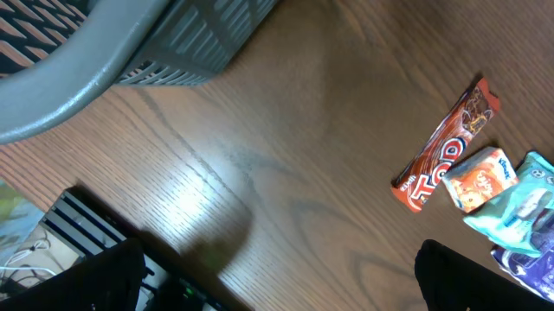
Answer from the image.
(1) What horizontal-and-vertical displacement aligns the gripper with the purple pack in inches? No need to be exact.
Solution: right 12 inches, down 8 inches
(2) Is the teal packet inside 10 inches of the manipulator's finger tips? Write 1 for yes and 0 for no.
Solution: 0
